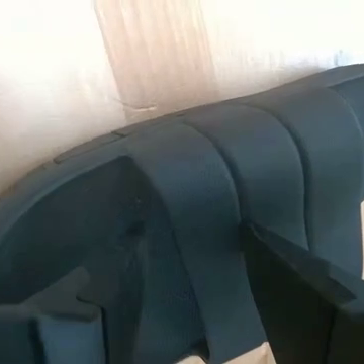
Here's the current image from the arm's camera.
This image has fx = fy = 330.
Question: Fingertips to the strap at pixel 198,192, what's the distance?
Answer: The strap at pixel 198,192 is 1.7 cm away.

